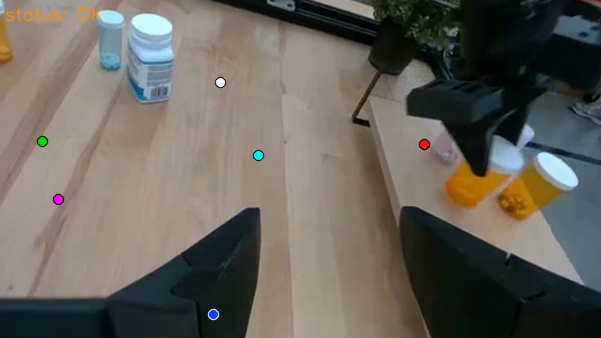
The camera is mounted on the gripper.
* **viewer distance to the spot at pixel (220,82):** 47.0 cm
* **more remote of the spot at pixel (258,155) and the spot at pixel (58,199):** the spot at pixel (258,155)
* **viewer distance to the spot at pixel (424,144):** 45.1 cm
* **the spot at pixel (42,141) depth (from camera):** 33.0 cm
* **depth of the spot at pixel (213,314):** 6.5 cm
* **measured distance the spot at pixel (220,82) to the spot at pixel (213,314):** 43.6 cm
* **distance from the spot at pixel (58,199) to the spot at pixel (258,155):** 19.2 cm
